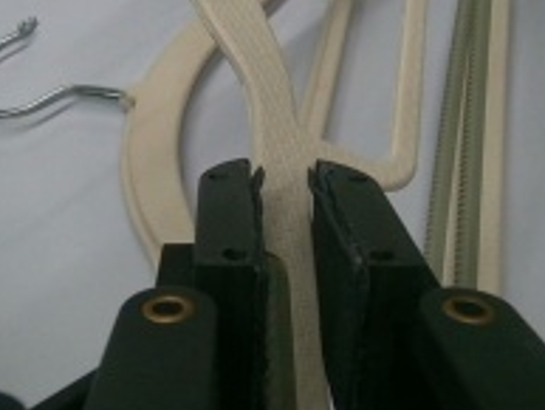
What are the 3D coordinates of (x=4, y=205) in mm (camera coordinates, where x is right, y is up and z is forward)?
(-100, 0, 219)

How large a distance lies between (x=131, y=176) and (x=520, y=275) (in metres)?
0.130

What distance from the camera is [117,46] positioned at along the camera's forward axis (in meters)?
0.251

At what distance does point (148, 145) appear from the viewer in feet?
0.727

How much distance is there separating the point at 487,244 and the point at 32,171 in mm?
160

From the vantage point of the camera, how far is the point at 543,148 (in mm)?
202

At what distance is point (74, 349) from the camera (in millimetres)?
190

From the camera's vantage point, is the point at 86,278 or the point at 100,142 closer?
the point at 86,278

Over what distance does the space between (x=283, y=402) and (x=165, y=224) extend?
0.125 m

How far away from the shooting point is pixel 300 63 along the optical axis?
9.17 inches

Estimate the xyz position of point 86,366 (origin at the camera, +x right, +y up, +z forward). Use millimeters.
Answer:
(-58, -49, 186)

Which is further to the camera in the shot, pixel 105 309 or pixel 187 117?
pixel 187 117

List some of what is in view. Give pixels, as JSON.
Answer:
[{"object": "cream hanger", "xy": [264, 66]}]

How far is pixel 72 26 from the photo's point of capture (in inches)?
10.24

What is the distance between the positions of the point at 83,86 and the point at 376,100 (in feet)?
0.377

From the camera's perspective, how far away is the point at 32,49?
0.842ft

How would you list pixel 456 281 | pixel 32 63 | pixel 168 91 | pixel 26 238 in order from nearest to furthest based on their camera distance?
pixel 456 281 < pixel 26 238 < pixel 168 91 < pixel 32 63

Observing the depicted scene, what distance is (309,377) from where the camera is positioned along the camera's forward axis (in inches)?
3.51
